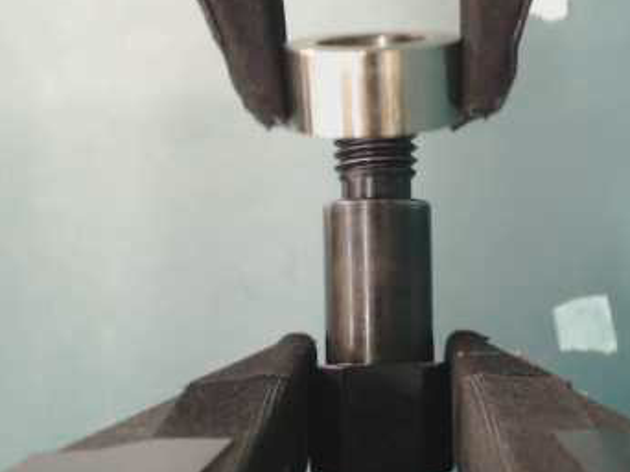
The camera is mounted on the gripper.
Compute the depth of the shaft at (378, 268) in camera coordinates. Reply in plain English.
15.6 cm, roughly.
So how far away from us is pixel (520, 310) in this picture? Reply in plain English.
25.1 cm.
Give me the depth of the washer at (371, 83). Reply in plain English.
The depth is 15.1 cm.
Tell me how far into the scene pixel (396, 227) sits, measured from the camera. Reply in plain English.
15.6 cm.
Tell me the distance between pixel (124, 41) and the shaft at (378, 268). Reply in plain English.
Roughly 17.3 cm in a straight line.
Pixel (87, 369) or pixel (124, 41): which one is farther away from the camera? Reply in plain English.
It's pixel (124, 41).
